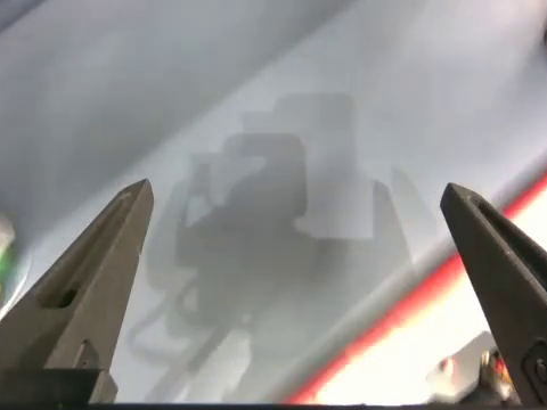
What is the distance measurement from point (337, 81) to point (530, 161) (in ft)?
0.359

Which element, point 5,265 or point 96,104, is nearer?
point 5,265

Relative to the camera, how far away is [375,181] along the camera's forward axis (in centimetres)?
19.7

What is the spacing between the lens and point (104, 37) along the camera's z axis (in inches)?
9.54

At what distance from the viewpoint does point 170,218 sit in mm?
203

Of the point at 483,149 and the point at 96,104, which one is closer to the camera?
the point at 483,149

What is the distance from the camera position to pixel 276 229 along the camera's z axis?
19.5cm

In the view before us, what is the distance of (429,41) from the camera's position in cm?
21.7

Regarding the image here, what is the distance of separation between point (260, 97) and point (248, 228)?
7.8 centimetres

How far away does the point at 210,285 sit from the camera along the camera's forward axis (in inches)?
7.50

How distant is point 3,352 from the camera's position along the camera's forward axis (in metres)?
0.068

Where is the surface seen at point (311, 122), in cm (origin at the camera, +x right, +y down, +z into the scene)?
(2.1, -4.6, 21.0)

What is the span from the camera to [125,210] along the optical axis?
0.359 feet

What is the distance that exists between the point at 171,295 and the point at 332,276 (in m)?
0.083

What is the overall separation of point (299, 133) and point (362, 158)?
1.48 inches

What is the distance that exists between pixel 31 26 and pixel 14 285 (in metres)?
0.174

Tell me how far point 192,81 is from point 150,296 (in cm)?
12.7

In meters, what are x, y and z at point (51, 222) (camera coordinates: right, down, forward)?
(-0.126, 0.010, 0.210)

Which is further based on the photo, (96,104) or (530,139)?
(96,104)

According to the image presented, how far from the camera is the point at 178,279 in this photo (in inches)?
7.60

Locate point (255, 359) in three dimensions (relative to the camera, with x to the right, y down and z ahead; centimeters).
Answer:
(-0.9, 7.4, 17.8)
